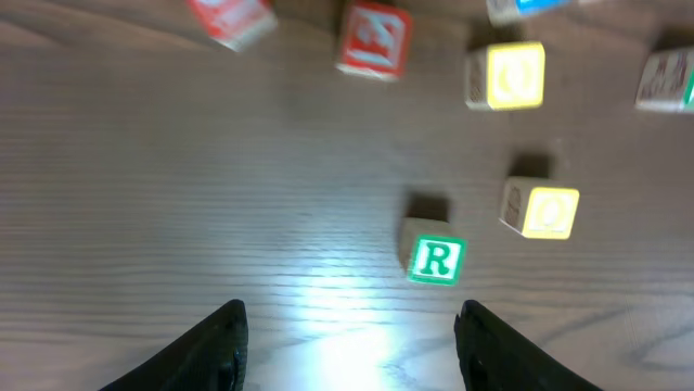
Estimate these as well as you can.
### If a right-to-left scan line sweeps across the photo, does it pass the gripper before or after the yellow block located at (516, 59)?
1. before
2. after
2.

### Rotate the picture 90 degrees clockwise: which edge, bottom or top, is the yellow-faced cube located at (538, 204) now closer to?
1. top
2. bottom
2.

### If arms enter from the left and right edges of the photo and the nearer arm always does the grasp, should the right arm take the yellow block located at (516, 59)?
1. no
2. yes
2.

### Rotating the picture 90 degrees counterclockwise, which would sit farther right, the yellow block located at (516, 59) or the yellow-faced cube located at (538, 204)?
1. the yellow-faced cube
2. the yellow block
1.

